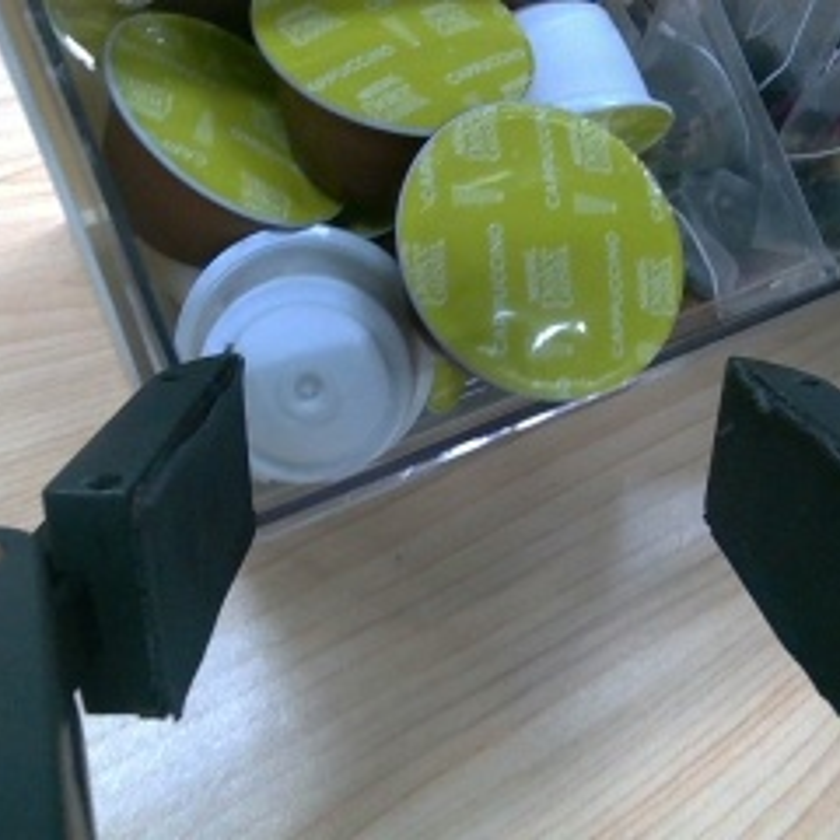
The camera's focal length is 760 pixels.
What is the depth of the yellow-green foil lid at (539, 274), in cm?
13.6
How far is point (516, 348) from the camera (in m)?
0.123
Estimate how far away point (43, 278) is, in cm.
23.3
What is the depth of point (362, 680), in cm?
17.4
